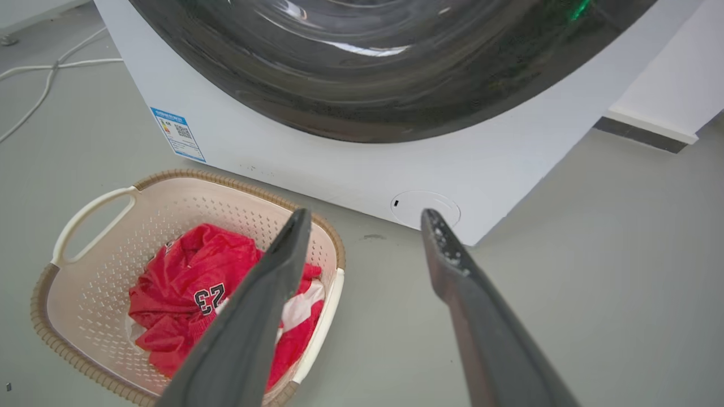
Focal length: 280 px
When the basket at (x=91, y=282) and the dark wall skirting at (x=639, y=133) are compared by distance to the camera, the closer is the basket.
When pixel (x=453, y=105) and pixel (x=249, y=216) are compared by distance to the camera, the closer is pixel (x=453, y=105).
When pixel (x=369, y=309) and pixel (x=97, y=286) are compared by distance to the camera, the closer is pixel (x=97, y=286).
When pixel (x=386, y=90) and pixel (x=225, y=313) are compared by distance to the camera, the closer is pixel (x=225, y=313).
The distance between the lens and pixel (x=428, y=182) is 41 cm.
